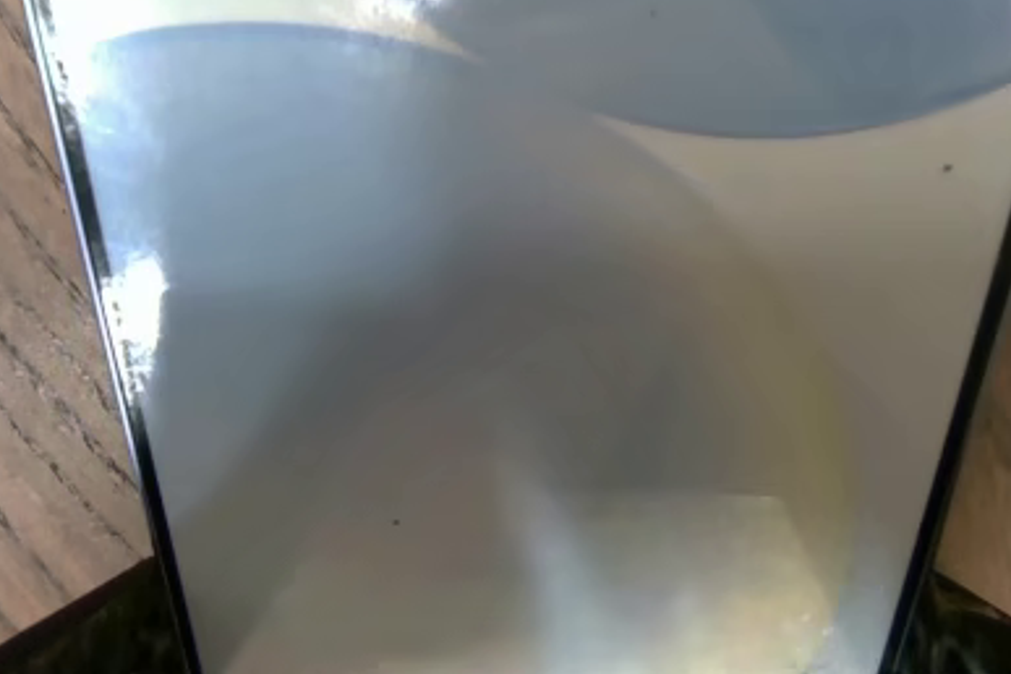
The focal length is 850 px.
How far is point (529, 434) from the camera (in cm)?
7.6
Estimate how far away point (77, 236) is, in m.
0.08
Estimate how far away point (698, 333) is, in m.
0.07
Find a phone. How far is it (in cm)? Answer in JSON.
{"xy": [560, 121], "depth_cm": 6.4}
